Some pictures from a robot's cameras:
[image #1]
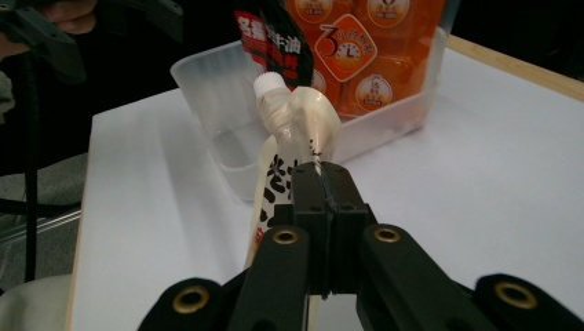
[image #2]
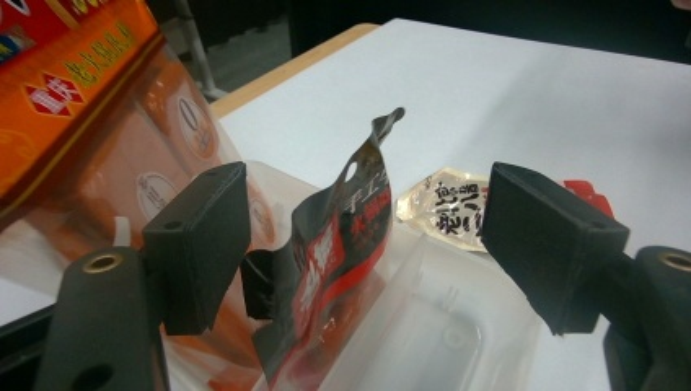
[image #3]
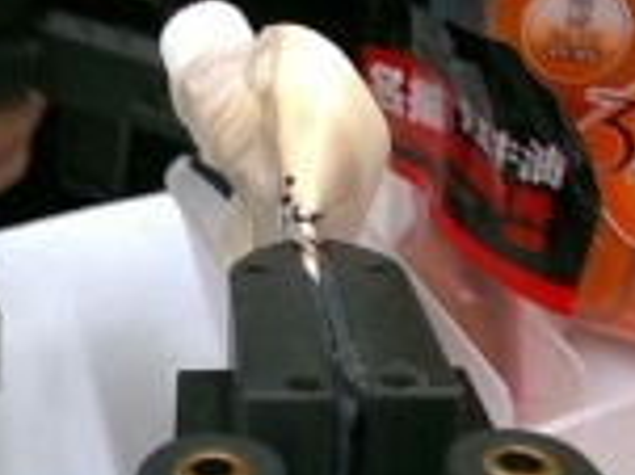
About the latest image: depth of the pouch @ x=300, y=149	5.3 inches
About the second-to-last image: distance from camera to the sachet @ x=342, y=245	5.7 inches
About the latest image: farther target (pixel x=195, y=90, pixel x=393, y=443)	pixel x=195, y=90
